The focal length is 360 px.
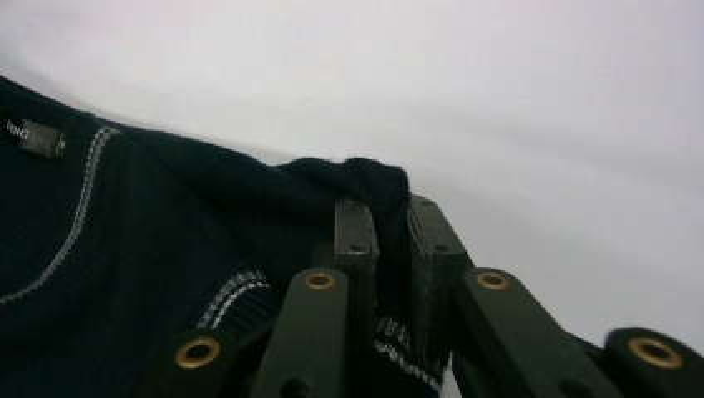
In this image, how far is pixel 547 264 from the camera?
0.154 metres

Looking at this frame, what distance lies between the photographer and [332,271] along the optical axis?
7.5cm

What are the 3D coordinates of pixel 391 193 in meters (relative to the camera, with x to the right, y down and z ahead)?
(0.011, -0.002, 0.101)

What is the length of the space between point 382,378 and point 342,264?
0.094 ft

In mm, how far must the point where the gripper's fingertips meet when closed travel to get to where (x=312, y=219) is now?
23

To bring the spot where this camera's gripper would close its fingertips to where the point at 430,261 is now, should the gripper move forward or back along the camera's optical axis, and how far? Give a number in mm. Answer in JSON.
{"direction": "back", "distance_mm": 35}

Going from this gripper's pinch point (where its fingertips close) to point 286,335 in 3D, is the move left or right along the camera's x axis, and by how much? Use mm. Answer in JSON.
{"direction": "left", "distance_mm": 19}

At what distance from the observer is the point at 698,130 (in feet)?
0.584

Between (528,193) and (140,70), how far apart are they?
26.6cm

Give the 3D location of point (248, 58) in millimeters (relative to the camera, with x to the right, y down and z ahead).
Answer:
(-70, -97, 247)

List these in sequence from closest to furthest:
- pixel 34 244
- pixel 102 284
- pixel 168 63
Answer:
1. pixel 102 284
2. pixel 34 244
3. pixel 168 63

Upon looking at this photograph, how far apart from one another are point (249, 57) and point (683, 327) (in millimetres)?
270

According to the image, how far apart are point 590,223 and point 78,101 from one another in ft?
1.043

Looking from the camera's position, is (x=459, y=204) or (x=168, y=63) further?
(x=168, y=63)

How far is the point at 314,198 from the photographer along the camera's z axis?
119 millimetres

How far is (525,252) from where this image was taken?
6.21 inches

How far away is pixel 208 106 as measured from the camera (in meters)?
0.228

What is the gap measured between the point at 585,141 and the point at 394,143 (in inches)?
3.82

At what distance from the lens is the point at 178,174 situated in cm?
14.8

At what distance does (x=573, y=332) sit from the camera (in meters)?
0.140

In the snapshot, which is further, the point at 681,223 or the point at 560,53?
the point at 560,53

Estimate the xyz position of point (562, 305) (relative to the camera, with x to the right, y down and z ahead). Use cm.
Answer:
(8.6, 4.3, 14.5)

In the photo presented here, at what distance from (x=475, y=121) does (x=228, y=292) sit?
155 mm

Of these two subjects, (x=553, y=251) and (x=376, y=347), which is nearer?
(x=376, y=347)

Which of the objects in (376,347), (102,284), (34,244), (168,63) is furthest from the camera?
(168,63)

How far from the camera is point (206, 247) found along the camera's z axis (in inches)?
5.01

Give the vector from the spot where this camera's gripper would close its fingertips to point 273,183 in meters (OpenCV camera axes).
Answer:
(-0.036, -0.014, 0.013)
